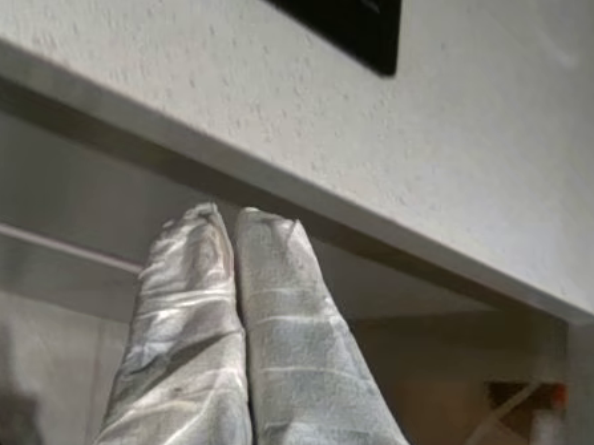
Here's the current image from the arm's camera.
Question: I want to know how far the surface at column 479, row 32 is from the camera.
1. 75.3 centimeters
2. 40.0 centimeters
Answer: 1. 75.3 centimeters

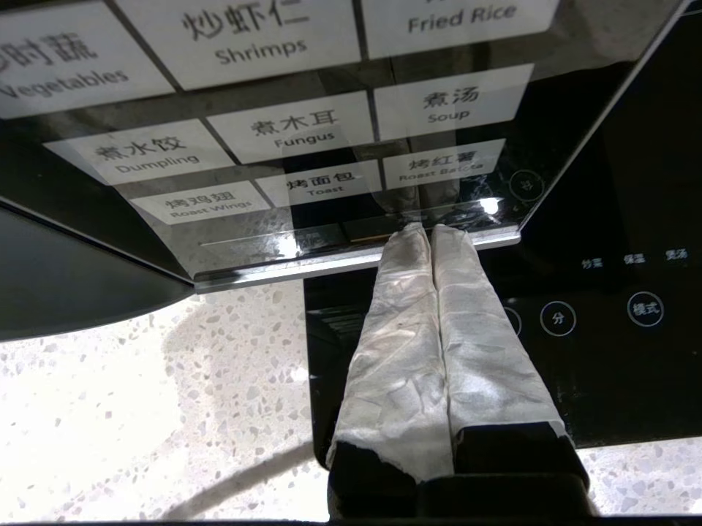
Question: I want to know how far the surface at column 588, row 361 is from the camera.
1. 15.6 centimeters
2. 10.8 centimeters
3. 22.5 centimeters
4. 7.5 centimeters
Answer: 1. 15.6 centimeters

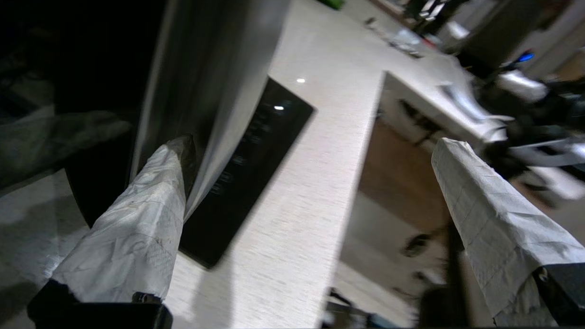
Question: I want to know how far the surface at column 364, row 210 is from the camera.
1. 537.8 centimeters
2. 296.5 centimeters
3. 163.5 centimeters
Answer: 3. 163.5 centimeters

